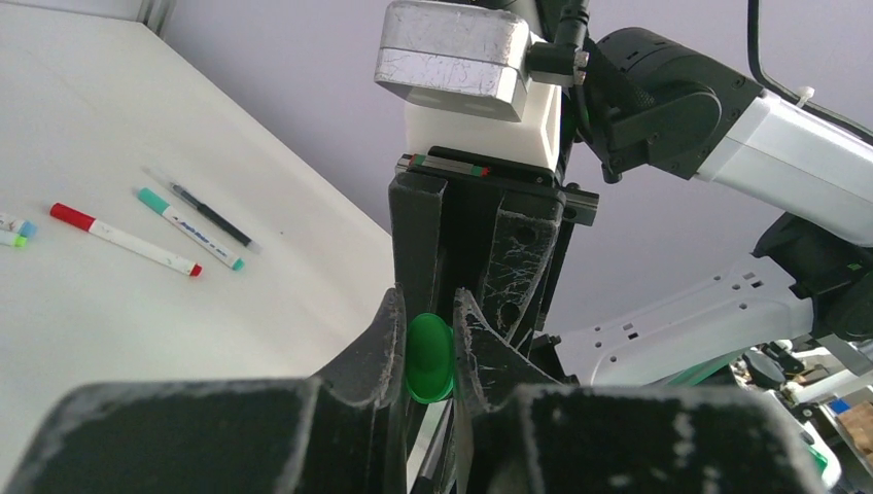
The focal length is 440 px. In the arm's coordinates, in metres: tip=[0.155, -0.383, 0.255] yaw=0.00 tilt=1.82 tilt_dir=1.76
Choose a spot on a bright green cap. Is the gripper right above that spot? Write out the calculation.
Bright green cap: at (434, 357)
Spot straight below the gripper: below the image
Error right in the image ≈ -0.007 m
Error up in the image ≈ -0.038 m (as if seen from straight overhead; perspective puts the point's pixel above the landing spot)
Image right, in the arm's axes = (cos(yaw), sin(yaw)) = (cos(0.00), sin(0.00)) = (1.000, 0.000)
Image up, in the arm's axes = (-sin(yaw), cos(yaw)) = (0.000, 1.000)
Move = error right × image right + error up × image up = -0.007 × (1.000, 0.000) + (-0.038) × (0.000, 1.000) = (-0.007, -0.038) m
New position = tip + move = (0.155, -0.383) + (-0.007, -0.038) = (0.148, -0.421) m
Length of the move = √((-0.007)² + (-0.038)²) = 0.039 m
Lined up (within 0.02 m)? 0.039 ≥ 0.02, so no
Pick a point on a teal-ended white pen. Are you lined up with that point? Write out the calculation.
Teal-ended white pen: at (149, 198)
Spot straight below the gripper: below the image
Error right in the image ≈ -0.169 m
Error up in the image ≈ 0.272 m
Image right, in the arm's axes = (cos(yaw), sin(yaw)) = (cos(0.00), sin(0.00)) = (1.000, 0.000)
Image up, in the arm's axes = (-sin(yaw), cos(yaw)) = (0.000, 1.000)
Move = error right × image right + error up × image up = -0.169 × (1.000, 0.000) + 0.272 × (0.000, 1.000) = (-0.169, 0.272) m
New position = tip + move = (0.155, -0.383) + (-0.169, 0.272) = (-0.014, -0.111) m
Length of the move = √((-0.169)² + 0.272²) = 0.320 m
Lined up (within 0.02 m)? 0.320 ≥ 0.02, so no
